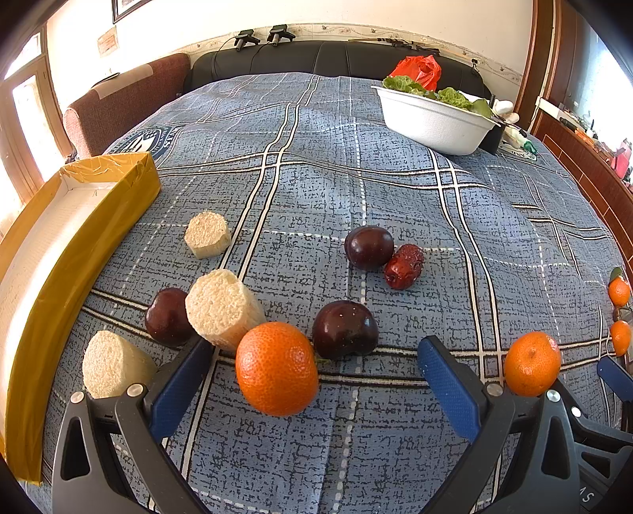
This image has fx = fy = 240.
Question: If the orange seen at (275,368) rolls and bumps the wrinkled red date seen at (403,268), does the wrinkled red date seen at (403,268) get pushed left or right as the camera sees it?
Answer: right

Question: If a tool sweeps the dark plum seen at (343,327) rightward in the camera image, does the dark plum seen at (343,327) get closer to the pale sponge-like cylinder seen at (220,306)?
Answer: no

Question: Moving the pale sponge-like cylinder seen at (220,306) which way, left or right, would make it more off-centre in the picture?
Answer: left

Question: Suppose the wrinkled red date seen at (403,268) leans over sideways onto the orange seen at (275,368). Which side of the wrinkled red date seen at (403,268) should be propped, right or left, camera's view?
Answer: left

